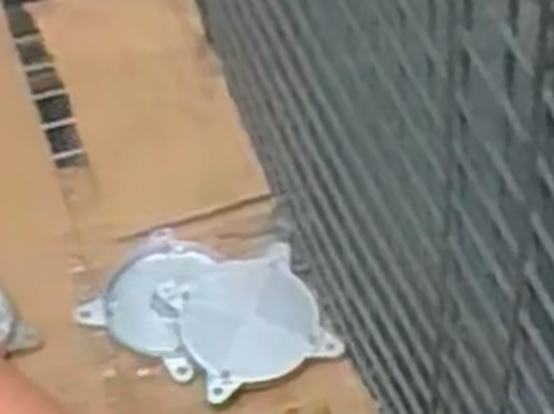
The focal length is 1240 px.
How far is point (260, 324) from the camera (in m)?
1.250
